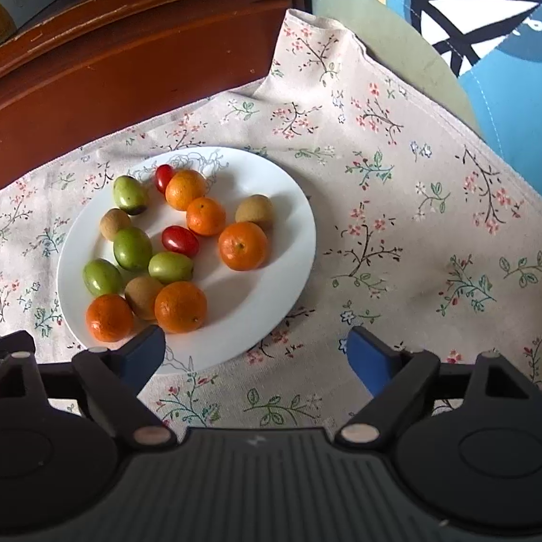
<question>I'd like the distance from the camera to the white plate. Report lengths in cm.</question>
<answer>22.4</answer>
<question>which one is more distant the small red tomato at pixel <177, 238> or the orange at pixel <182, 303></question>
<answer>small red tomato</answer>
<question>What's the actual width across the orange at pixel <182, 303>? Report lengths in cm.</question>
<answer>3.2</answer>
